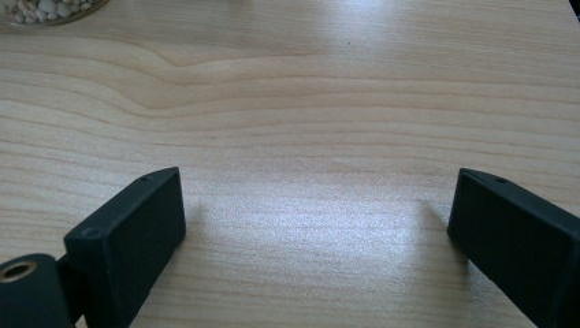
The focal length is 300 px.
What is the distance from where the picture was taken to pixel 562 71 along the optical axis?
0.13 m

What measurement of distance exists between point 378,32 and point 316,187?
0.293 feet

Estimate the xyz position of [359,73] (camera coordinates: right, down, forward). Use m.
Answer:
(0.031, -0.041, 0.134)

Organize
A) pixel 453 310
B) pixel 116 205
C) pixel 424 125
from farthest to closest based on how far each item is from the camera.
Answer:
pixel 424 125 → pixel 453 310 → pixel 116 205

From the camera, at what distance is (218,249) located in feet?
0.32

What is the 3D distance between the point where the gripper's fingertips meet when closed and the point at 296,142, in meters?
0.02

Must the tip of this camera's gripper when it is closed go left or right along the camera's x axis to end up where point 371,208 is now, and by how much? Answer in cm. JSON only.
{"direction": "right", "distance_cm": 2.0}

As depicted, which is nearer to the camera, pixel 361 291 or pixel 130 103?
pixel 361 291

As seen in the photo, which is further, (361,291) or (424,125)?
(424,125)

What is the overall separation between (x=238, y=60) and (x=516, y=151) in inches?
4.80

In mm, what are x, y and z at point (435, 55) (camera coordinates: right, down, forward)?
(69, -51, 139)

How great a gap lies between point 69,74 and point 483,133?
0.593 feet

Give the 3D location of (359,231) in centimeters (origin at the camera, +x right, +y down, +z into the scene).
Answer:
(2.4, 2.3, 10.1)

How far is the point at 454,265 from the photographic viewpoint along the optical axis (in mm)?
95

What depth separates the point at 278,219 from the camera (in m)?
0.10

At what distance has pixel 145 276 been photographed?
6.9 cm

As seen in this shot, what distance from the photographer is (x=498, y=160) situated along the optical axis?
114mm

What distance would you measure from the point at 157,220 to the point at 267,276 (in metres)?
0.04

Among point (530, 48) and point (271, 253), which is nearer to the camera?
point (271, 253)

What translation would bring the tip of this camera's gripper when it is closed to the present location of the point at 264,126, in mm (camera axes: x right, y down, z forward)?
(-19, -22, 8)

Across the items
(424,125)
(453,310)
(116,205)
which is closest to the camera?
(116,205)

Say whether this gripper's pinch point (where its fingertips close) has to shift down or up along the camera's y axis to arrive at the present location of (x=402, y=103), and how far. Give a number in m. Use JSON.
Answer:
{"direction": "up", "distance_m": 0.032}

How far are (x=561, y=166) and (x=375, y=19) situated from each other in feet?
0.34

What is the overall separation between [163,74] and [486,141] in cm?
13.9

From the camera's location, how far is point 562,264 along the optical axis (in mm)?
56

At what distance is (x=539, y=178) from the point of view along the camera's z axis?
11.0 cm

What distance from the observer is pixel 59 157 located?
0.11m
